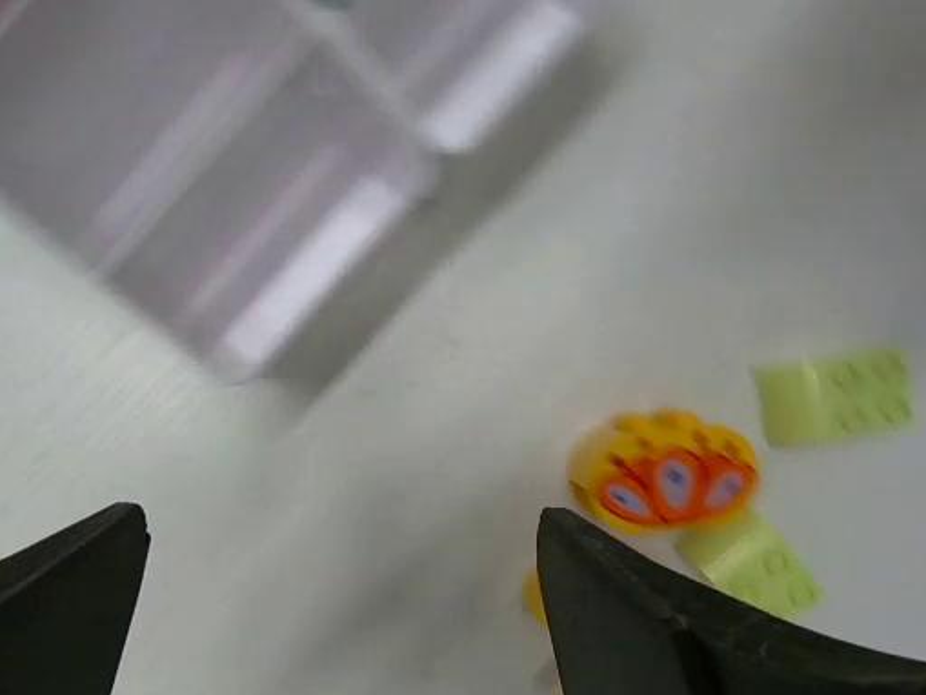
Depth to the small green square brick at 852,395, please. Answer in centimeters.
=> 27.4 centimeters.
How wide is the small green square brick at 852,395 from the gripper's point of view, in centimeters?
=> 3.2 centimeters.
